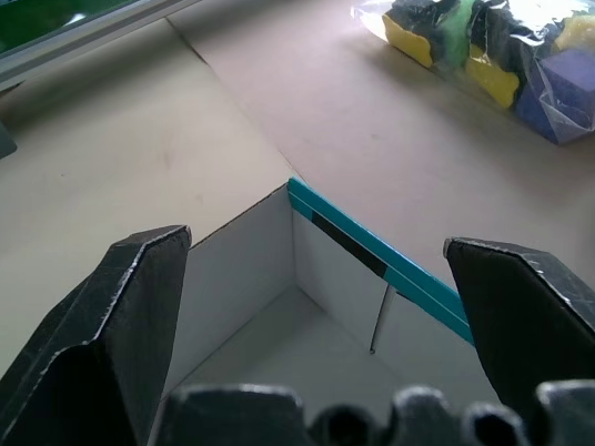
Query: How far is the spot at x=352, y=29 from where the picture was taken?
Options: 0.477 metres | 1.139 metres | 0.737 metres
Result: 0.477 metres
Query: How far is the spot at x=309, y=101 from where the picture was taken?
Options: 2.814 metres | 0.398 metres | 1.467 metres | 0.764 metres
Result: 0.398 metres
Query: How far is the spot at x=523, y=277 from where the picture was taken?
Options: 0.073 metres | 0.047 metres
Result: 0.073 metres
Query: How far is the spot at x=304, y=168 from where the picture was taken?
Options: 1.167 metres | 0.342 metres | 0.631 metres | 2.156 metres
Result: 0.342 metres
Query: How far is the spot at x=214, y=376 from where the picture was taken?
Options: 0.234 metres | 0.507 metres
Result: 0.234 metres
